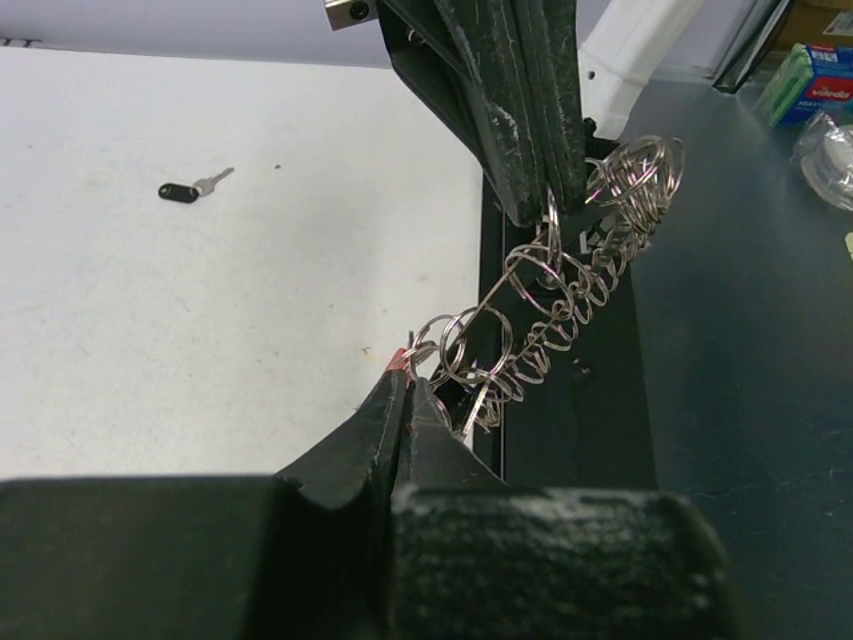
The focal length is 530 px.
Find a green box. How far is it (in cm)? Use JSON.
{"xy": [813, 80], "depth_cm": 60.1}
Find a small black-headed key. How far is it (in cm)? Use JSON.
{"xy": [187, 191], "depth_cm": 59.2}
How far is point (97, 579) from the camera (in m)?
0.03
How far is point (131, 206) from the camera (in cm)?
58.7
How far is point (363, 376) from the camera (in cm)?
49.7
